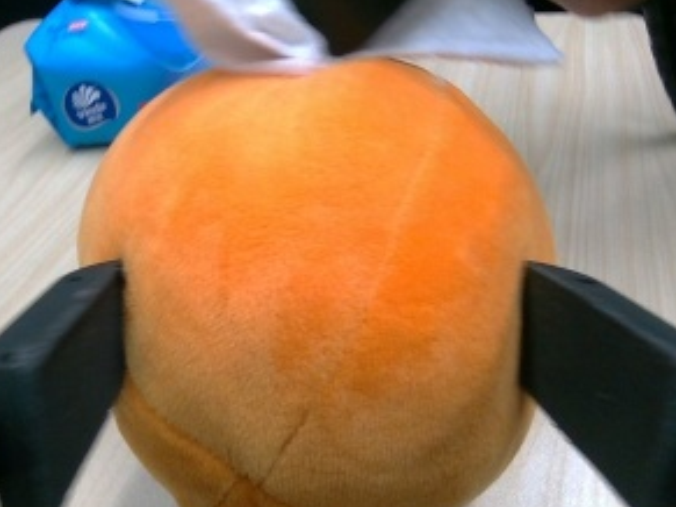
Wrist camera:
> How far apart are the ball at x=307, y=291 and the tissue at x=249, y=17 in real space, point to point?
5.8 cm.
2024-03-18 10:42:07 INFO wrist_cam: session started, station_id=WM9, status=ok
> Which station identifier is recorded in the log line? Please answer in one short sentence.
The recorded station identifier is WM9.
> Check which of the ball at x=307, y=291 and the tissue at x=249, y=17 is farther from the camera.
The tissue.
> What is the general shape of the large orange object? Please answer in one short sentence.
The large orange object is rounded, roughly like a sphere.
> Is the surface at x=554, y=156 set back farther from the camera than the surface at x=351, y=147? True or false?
True.
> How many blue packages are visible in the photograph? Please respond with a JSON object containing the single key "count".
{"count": 1}
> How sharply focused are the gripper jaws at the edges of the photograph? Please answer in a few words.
Blurred and out of focus.
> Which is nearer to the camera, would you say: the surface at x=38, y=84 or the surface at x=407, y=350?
The surface at x=407, y=350.
